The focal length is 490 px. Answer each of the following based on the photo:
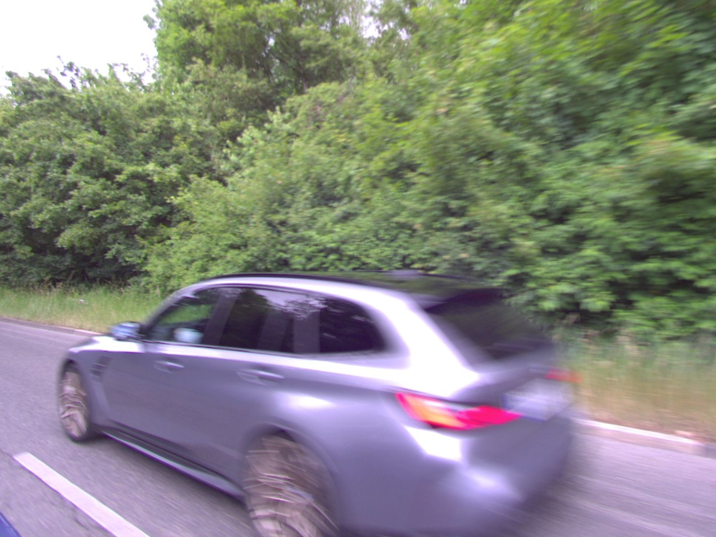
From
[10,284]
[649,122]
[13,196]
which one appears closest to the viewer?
[649,122]

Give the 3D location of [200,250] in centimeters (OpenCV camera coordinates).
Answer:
(-371, -41, 1153)

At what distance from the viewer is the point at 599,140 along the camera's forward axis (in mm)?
6181

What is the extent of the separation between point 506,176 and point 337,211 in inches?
120

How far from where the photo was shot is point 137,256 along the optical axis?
1423 cm

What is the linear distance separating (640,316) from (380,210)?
14.2ft

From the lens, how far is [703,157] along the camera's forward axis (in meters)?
4.12

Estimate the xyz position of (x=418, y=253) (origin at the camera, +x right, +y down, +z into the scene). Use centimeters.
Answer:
(90, -22, 725)

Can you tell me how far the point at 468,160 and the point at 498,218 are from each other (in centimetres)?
94

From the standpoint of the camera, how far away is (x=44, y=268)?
17552 mm

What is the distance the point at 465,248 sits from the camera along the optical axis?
21.1 feet

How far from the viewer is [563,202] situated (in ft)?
18.7

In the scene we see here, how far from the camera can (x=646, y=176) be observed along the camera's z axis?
4.73 m

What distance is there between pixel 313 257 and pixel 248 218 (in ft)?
8.22

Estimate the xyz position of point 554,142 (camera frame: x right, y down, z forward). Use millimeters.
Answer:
(2380, -1478, 5837)

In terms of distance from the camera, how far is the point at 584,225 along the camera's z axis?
5571 millimetres

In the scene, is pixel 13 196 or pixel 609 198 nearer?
pixel 609 198

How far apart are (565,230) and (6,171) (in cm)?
2124

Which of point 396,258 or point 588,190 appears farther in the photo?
point 396,258

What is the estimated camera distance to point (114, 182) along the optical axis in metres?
13.1

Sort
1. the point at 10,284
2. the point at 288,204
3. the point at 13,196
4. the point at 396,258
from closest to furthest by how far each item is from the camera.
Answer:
the point at 396,258, the point at 288,204, the point at 13,196, the point at 10,284

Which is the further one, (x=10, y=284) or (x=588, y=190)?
(x=10, y=284)

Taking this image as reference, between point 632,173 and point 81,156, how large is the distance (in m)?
14.3
